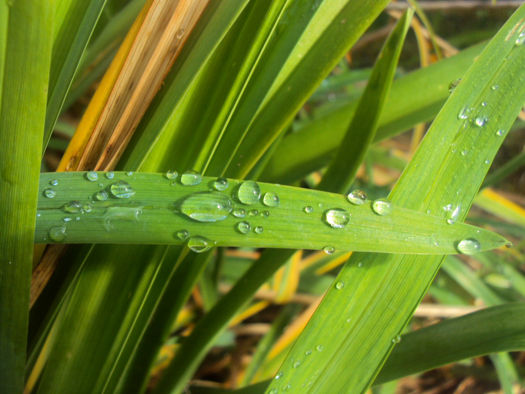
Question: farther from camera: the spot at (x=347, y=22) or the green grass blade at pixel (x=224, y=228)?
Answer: The spot at (x=347, y=22).

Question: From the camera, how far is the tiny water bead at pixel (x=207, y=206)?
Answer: 80 mm.

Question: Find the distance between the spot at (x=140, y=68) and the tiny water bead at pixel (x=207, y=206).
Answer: 43 mm.

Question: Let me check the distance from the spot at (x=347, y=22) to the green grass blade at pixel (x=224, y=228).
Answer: 71 mm.

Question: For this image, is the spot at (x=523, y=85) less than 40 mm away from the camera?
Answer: No.

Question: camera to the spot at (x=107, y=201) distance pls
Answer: 79 mm.

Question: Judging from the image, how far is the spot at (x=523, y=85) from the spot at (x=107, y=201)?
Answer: 98 mm.

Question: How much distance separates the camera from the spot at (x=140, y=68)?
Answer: 96 mm.

